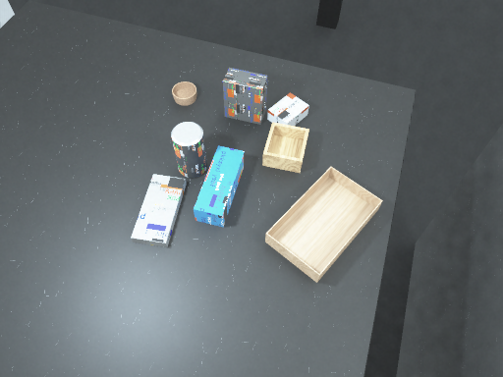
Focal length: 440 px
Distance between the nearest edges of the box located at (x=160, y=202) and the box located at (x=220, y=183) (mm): 42
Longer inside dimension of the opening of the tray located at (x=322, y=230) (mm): 217
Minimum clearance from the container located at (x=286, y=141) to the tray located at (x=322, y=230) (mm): 53
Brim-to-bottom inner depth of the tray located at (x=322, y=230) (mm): 36
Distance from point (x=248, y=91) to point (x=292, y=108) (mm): 127
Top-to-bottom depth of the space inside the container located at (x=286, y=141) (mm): 36
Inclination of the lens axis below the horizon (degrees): 57
